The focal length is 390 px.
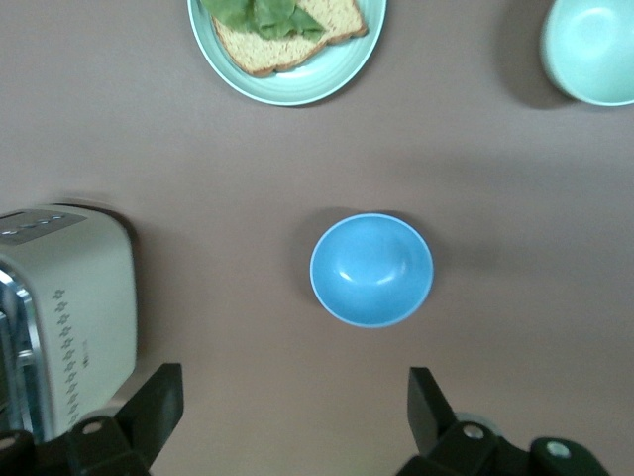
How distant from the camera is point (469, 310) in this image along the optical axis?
0.490 metres

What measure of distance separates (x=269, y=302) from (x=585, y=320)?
0.403 meters

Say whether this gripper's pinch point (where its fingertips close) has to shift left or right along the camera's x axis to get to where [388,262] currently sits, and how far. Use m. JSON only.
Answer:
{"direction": "right", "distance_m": 0.093}

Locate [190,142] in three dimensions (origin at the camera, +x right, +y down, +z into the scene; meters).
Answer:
(-0.153, -0.118, 0.452)

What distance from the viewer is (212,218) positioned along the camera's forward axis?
1.570ft

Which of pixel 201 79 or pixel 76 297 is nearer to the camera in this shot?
pixel 76 297

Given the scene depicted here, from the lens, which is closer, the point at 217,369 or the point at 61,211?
the point at 61,211

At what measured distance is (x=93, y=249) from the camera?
415 millimetres

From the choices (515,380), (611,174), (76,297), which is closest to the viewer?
(76,297)

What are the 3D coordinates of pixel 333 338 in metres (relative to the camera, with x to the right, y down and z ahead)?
(0.018, 0.130, 0.517)

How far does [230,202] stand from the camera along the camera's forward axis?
0.471 metres

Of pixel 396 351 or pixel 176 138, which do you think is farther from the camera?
pixel 396 351

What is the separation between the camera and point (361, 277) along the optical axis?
475 millimetres

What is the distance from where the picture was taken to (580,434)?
1.737ft

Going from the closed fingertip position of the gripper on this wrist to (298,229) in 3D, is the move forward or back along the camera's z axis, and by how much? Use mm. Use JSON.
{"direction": "forward", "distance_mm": 312}

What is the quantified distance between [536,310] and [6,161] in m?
0.689

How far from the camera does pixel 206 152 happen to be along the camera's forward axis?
454mm

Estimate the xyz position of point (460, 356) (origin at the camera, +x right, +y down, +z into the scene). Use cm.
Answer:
(18.6, 15.2, 50.9)

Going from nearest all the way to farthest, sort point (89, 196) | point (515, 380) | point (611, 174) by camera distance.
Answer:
point (611, 174), point (89, 196), point (515, 380)

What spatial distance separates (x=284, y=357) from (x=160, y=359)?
179mm

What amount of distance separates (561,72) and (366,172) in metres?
0.218

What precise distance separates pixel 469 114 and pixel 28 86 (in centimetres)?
50.7

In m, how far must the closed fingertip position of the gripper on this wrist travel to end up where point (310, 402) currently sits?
0.419

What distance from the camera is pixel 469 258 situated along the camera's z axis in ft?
1.541

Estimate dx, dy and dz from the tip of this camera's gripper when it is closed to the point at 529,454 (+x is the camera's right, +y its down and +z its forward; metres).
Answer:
(0.065, -0.007, -0.065)

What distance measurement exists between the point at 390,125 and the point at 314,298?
0.234 metres

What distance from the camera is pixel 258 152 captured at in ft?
1.478
